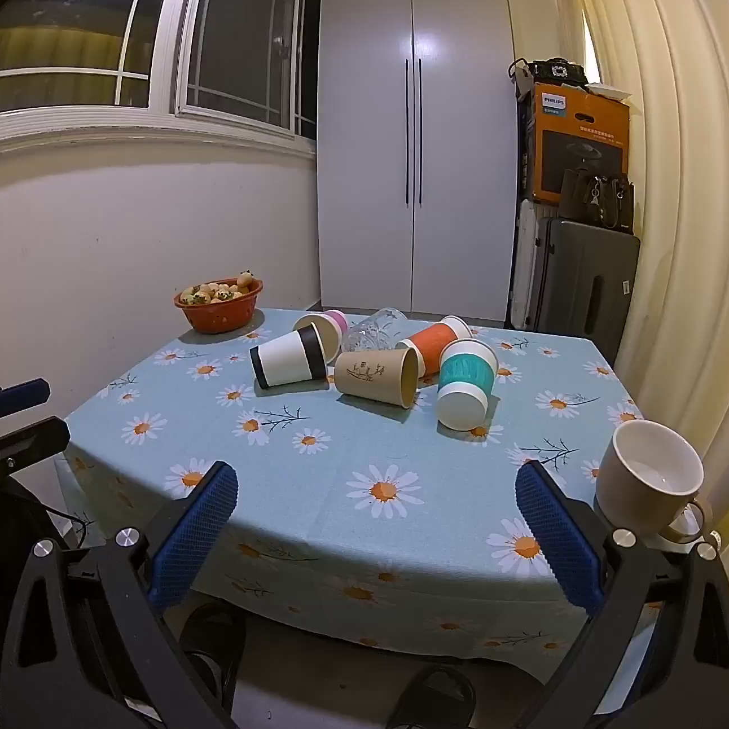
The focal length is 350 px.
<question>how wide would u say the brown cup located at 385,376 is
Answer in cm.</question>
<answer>Something like 5.7 cm.</answer>
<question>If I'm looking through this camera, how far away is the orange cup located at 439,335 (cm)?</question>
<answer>Roughly 45.5 cm from the viewpoint.</answer>
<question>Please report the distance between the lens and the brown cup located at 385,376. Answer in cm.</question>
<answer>Maybe 37.9 cm.</answer>
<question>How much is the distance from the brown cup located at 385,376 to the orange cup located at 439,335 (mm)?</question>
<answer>About 119 mm, straight-line.</answer>
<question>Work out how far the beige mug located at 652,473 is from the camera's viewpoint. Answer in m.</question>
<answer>Maybe 0.250 m.</answer>
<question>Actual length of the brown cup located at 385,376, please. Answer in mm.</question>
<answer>It's 102 mm long.</answer>
